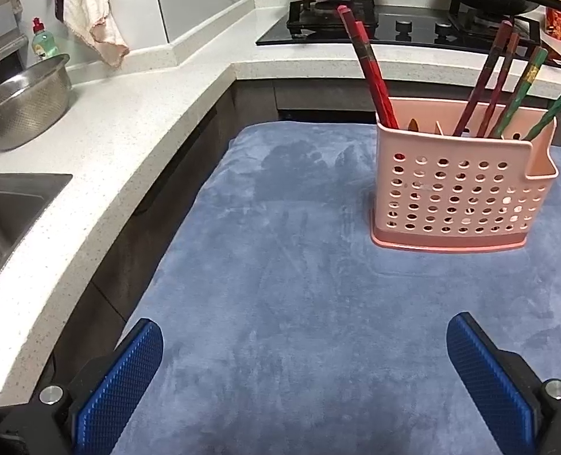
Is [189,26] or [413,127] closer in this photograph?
[413,127]

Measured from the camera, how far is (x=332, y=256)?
36.6cm

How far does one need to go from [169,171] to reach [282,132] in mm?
185

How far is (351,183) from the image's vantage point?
43.9 centimetres

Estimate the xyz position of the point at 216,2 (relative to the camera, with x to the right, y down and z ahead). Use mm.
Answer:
(-188, -623, 830)

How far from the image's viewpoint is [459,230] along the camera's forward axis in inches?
12.86

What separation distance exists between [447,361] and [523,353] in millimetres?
79

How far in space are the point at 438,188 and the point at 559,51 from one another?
81.9 cm

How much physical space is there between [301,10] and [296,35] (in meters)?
0.168

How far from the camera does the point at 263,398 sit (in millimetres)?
274

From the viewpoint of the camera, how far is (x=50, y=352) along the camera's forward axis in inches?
11.45

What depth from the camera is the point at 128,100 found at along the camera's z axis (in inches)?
23.65

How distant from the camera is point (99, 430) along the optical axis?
66 mm

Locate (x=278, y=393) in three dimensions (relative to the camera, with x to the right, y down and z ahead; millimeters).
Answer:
(-3, 141, 276)

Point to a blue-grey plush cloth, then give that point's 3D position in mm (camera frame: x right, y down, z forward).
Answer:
(358, 359), at (66, 115, 286)

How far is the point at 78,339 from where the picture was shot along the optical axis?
0.349 meters

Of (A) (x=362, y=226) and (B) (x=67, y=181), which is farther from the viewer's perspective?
(B) (x=67, y=181)

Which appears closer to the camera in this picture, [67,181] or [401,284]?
[401,284]
